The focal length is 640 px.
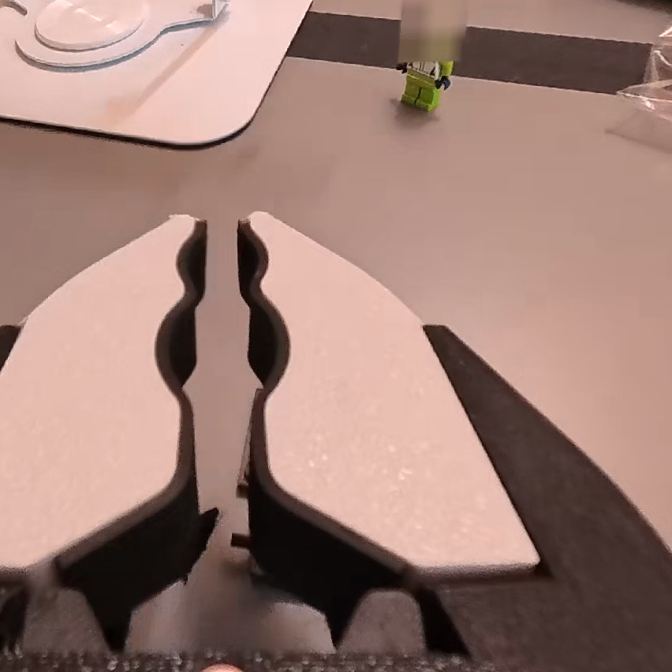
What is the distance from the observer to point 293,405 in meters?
0.08

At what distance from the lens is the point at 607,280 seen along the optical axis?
0.788 ft

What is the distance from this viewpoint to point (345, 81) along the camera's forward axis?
306 millimetres

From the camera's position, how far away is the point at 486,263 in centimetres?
24.3

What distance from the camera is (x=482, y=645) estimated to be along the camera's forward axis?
64mm

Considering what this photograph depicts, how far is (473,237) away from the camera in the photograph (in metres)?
0.25

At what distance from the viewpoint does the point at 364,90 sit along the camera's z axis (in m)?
0.30

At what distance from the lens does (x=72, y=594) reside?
60mm

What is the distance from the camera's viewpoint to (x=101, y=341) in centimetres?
8.9
